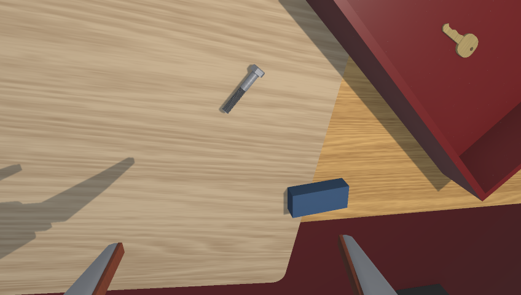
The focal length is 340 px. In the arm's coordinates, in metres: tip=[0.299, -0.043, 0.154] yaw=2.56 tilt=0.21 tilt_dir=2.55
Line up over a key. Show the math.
Key: pixel (461, 41)
Where the gripper would land: (192, 82)
Error right in the image ≈ 0.280 m
Error up in the image ≈ 0.020 m
Image right, in the arm's axes = (cos(yaw), sin(yaw)) = (cos(2.56), sin(2.56)) = (-0.836, 0.549)
Image up, in the arm's axes = (-sin(yaw), cos(yaw)) = (-0.549, -0.836)
Move = error right · image right + error up · image up = 0.280 · (-0.836, 0.549) + 0.020 · (-0.549, -0.836) = (-0.245, 0.137) m
Target = tip + move = (0.299, -0.043) + (-0.245, 0.137) = (0.054, 0.094) m
Length of the move = √((-0.245)² + 0.137²) = 0.281 m
Lined up before the move (within 0.02 m)? 0.281 ≥ 0.02, so no
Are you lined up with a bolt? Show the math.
Bolt: pixel (243, 88)
Where the gripper would land: (192, 82)
Error right in the image ≈ 0.045 m
Error up in the image ≈ -0.006 m
Image right, in the arm's axes = (cos(yaw), sin(yaw)) = (cos(2.56), sin(2.56)) = (-0.836, 0.549)
Image up, in the arm's axes = (-sin(yaw), cos(yaw)) = (-0.549, -0.836)
Move = error right · image right + error up · image up = 0.045 · (-0.836, 0.549) + (-0.006) · (-0.549, -0.836) = (-0.034, 0.030) m
Target = tip + move = (0.299, -0.043) + (-0.034, 0.030) = (0.265, -0.013) m
Length of the move = √((-0.034)² + 0.030²) = 0.045 m
Lined up (within 0.02 m)? 0.045 ≥ 0.02, so no
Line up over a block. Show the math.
Block: pixel (317, 197)
Where the gripper would land: (192, 82)
Error right in the image ≈ 0.122 m
Error up in the image ≈ -0.139 m
Image right, in the arm's axes = (cos(yaw), sin(yaw)) = (cos(2.56), sin(2.56)) = (-0.836, 0.549)
Image up, in the arm's axes = (-sin(yaw), cos(yaw)) = (-0.549, -0.836)
Move = error right · image right + error up · image up = 0.122 · (-0.836, 0.549) + (-0.139) · (-0.549, -0.836) = (-0.026, 0.183) m
Target = tip + move = (0.299, -0.043) + (-0.026, 0.183) = (0.273, 0.140) m
Length of the move = √((-0.026)² + 0.183²) = 0.185 m
Lined up before the move (within 0.02 m)? 0.185 ≥ 0.02, so no
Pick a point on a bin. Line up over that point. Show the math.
Bin: pixel (443, 78)
Where the gripper would land: (192, 82)
Error right in the image ≈ 0.270 m
Error up in the image ≈ -0.019 m
Image right, in the arm's axes = (cos(yaw), sin(yaw)) = (cos(2.56), sin(2.56)) = (-0.836, 0.549)
Image up, in the arm's axes = (-sin(yaw), cos(yaw)) = (-0.549, -0.836)
Move = error right · image right + error up · image up = 0.270 · (-0.836, 0.549) + (-0.019) · (-0.549, -0.836) = (-0.215, 0.164) m
Target = tip + move = (0.299, -0.043) + (-0.215, 0.164) = (0.084, 0.121) m
Length of the move = √((-0.215)² + 0.164²) = 0.270 m
Lined up before the move (within 0.02 m)? 0.270 ≥ 0.02, so no
